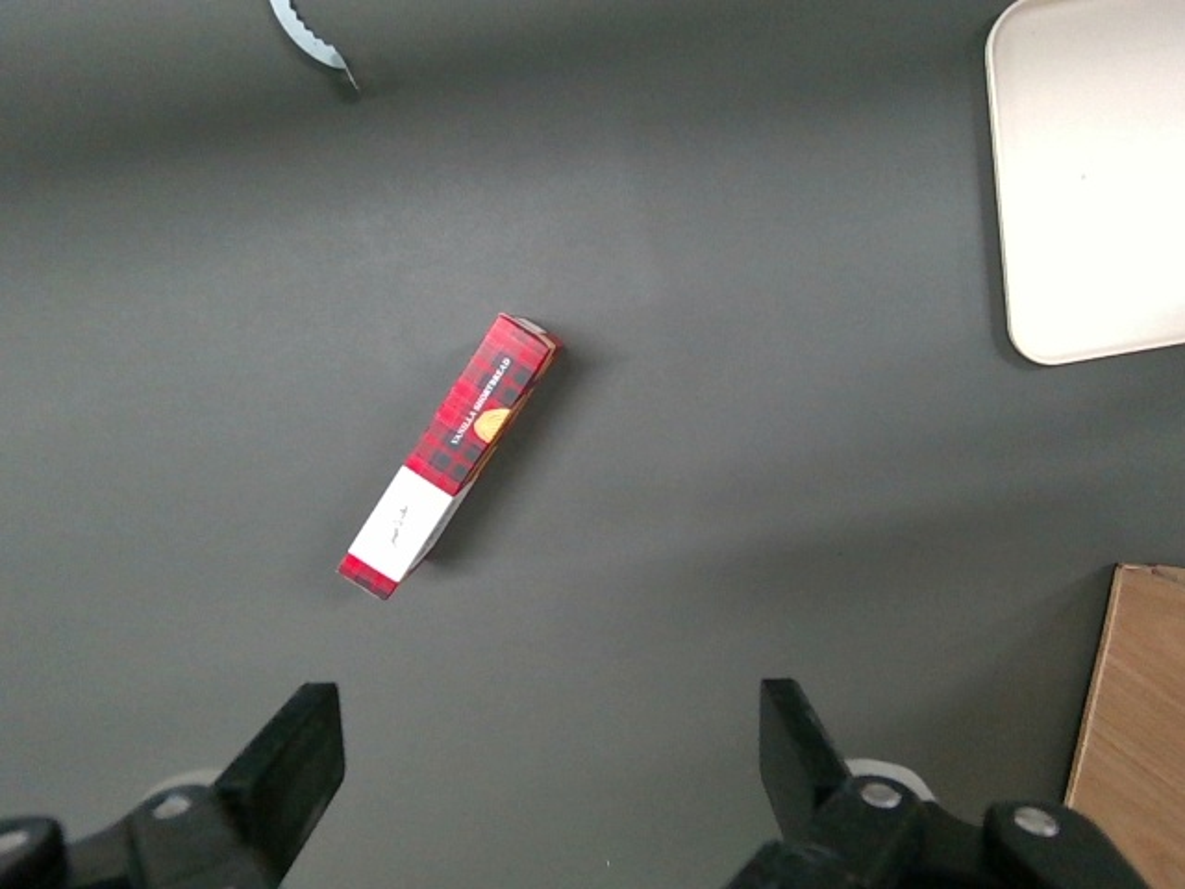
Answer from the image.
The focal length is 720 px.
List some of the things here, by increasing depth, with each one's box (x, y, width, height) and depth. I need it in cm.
red and white box: [339, 315, 220, 285], 45.4 cm
white plastic tray: [987, 0, 198, 365], 50.4 cm

